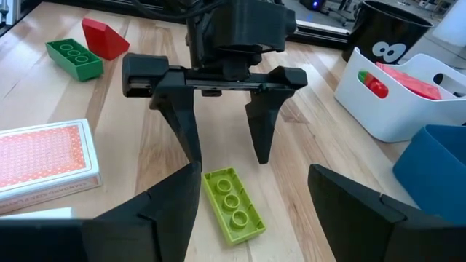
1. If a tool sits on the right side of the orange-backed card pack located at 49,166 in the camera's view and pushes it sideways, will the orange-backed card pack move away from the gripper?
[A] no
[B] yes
B
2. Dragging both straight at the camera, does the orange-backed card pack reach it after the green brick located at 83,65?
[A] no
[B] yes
A
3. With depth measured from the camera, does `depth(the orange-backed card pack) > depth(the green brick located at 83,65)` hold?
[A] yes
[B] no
B
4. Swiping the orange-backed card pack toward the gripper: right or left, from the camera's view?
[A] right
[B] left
A
